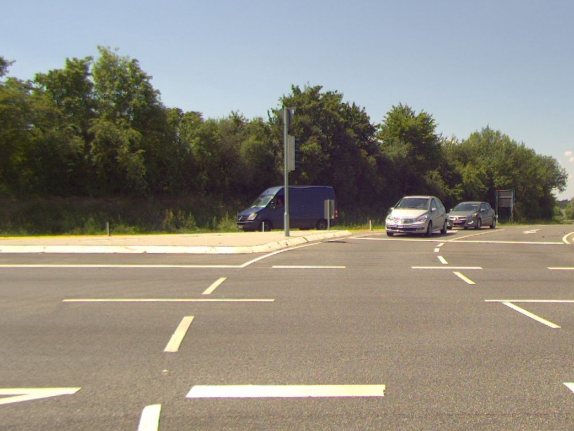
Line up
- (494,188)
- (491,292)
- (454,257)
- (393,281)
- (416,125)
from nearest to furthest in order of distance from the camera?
1. (491,292)
2. (393,281)
3. (454,257)
4. (416,125)
5. (494,188)

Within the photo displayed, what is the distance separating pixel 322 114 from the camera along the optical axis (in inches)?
1706

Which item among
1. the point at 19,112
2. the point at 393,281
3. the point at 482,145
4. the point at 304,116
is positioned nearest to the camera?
the point at 393,281

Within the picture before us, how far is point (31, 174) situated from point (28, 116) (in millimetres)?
3197

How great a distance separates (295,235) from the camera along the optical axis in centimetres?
1763

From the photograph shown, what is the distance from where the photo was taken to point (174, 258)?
12.3 meters

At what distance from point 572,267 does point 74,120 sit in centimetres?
2881

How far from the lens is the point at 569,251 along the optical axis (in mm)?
12855

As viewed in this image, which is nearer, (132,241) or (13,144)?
(132,241)

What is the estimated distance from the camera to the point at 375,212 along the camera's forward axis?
4362 cm

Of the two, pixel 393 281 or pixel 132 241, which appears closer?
pixel 393 281

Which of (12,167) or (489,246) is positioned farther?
(12,167)

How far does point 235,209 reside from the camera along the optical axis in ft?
120

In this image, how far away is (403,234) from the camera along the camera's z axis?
19.1 metres

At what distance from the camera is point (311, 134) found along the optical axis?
41.2m

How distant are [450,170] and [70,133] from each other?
37195mm

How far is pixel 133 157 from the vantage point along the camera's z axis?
32747 mm

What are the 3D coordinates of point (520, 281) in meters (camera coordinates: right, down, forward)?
(3.92, 1.09, 8.66)

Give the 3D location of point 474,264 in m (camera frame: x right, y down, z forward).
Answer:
(3.84, 0.99, 10.73)

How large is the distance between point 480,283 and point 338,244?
7009mm

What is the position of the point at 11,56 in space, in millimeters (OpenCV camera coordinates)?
(-15305, -8748, 33710)

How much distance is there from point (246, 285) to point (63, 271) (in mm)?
3667

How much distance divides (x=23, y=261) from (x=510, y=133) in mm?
65705
